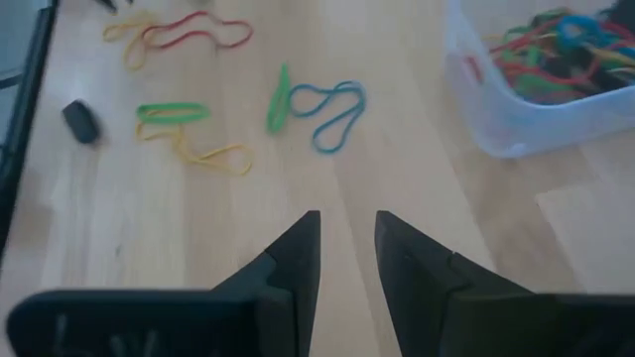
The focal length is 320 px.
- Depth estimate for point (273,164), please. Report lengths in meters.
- 0.29 m
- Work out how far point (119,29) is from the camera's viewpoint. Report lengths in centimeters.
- 41 cm
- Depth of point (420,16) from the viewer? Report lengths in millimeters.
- 331 mm
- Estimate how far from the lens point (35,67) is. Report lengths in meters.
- 0.41 m
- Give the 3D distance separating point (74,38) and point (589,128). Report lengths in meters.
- 0.57 m
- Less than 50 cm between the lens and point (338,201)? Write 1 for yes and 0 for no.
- 1
